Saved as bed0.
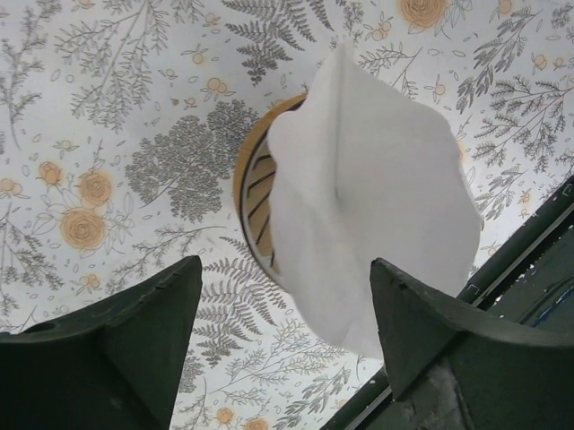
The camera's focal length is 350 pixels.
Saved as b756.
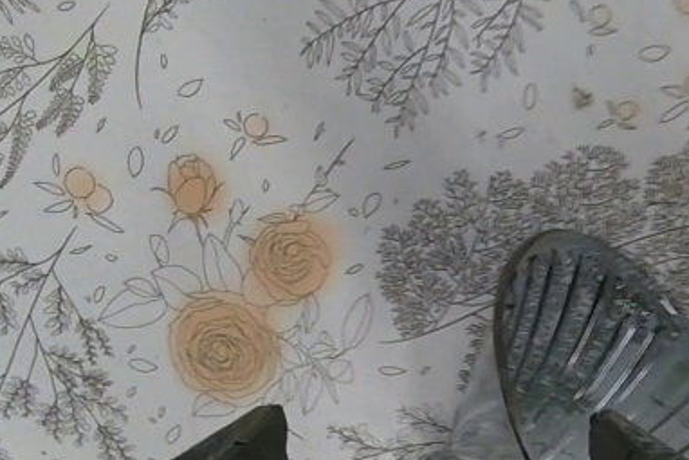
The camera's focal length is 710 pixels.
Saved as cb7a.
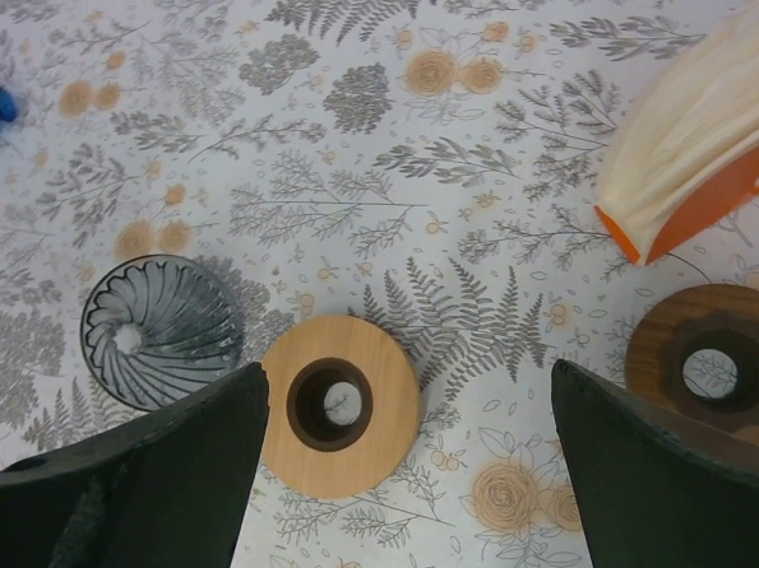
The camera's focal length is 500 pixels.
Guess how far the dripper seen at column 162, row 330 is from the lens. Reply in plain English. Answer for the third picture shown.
405 millimetres.
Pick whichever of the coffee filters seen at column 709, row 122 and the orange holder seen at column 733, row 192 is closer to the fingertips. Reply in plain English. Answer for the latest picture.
The coffee filters are nearer.
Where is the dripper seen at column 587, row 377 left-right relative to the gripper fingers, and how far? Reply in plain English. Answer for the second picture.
Close to 49 millimetres to the right.
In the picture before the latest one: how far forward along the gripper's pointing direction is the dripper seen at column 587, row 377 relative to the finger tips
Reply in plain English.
58 millimetres.
